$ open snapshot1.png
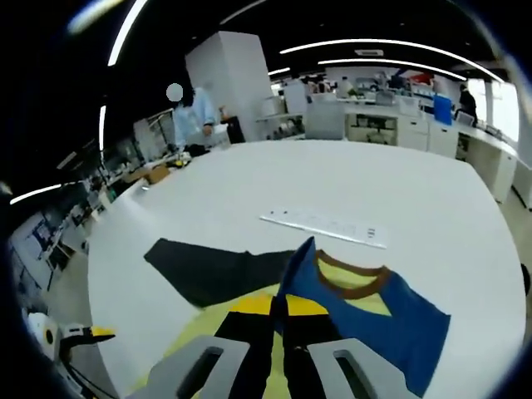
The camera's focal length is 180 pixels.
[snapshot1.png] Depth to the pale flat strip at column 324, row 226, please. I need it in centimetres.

35.4

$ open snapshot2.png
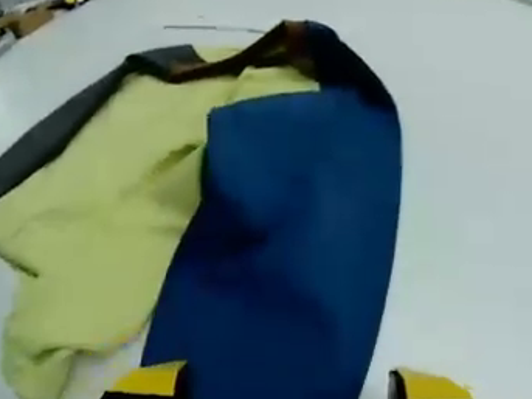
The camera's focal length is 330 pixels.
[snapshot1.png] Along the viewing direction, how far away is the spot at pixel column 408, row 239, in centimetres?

26.7

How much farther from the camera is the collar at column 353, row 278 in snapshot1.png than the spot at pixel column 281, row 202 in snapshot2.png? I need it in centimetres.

6.6

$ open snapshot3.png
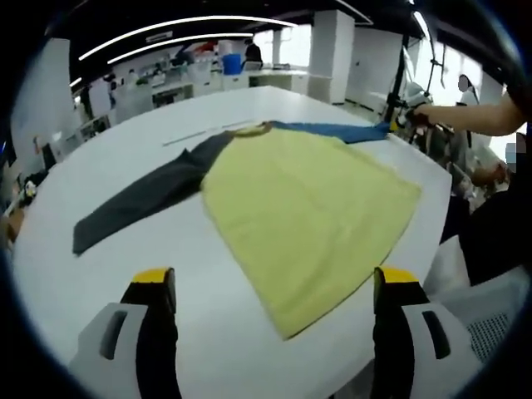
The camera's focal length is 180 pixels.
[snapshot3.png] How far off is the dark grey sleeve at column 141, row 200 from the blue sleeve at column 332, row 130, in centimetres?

50.4

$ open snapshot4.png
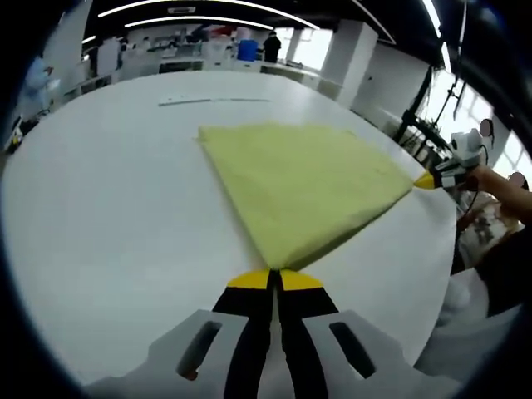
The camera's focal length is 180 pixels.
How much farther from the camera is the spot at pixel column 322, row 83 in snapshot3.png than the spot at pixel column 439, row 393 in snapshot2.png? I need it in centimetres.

333.8

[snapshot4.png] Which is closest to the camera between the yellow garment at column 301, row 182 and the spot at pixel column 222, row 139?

yellow garment at column 301, row 182

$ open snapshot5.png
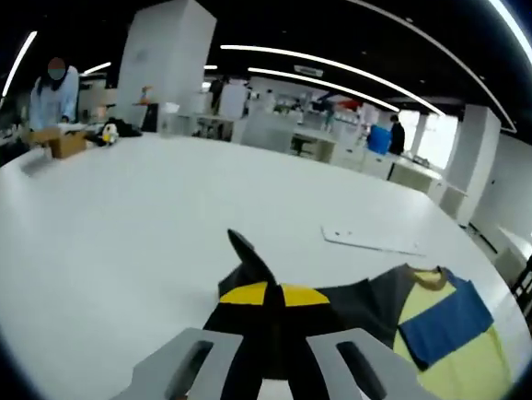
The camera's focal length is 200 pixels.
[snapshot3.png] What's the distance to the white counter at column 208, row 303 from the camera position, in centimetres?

14.7

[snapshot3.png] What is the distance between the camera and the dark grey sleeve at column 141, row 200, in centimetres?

24.1

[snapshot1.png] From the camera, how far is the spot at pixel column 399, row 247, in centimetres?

26.0

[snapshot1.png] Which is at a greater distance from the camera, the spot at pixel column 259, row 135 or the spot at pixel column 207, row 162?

spot at pixel column 259, row 135

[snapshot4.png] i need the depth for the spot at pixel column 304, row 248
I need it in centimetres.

13.6

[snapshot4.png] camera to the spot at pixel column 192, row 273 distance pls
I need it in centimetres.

10.6

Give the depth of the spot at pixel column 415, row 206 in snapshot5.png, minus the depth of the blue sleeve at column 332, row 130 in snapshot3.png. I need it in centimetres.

14.7

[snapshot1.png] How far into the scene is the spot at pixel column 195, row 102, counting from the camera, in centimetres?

127.2

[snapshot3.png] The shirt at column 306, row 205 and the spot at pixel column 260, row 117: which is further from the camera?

spot at pixel column 260, row 117

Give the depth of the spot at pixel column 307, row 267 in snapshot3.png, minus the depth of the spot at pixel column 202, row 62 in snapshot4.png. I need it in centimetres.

-137.1

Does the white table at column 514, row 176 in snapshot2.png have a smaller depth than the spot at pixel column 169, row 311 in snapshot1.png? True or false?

true

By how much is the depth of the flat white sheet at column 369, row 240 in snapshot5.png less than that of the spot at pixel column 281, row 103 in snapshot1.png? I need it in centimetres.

181.8

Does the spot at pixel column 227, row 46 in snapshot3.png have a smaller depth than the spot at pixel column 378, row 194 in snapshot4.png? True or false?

false

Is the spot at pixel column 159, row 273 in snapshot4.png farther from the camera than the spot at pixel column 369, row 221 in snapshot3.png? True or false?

false

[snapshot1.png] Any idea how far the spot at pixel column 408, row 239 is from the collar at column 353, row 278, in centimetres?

14.7

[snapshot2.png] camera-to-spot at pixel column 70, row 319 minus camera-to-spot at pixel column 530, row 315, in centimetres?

3.3

